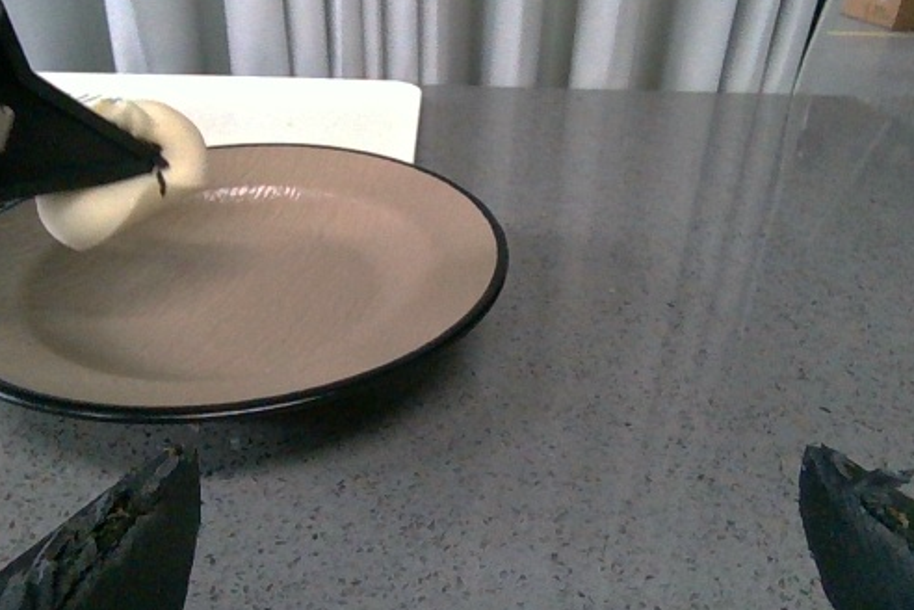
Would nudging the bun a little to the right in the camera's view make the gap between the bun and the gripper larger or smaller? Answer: Smaller
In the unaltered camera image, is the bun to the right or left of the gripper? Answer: Left
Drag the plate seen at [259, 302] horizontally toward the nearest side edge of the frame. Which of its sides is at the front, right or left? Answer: Left
